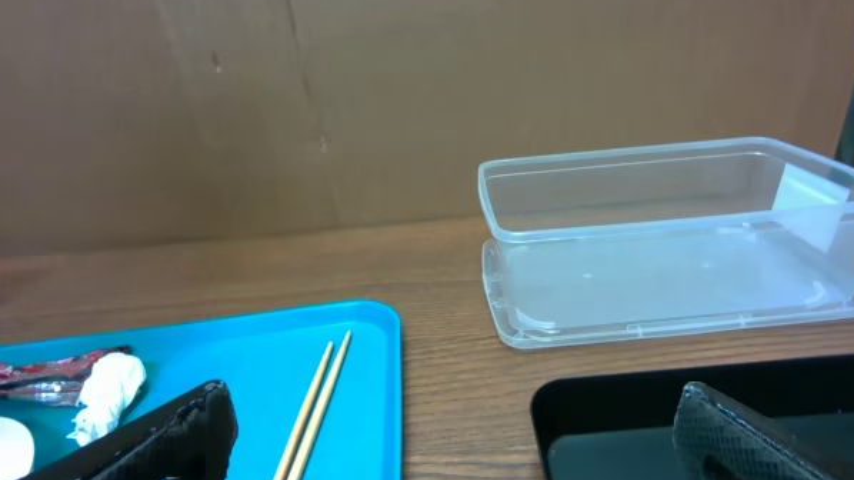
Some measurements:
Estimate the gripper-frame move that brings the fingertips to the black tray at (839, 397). Right: 24.8 cm, down: 14.6 cm, forward: 15.6 cm
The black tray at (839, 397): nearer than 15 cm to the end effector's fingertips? No
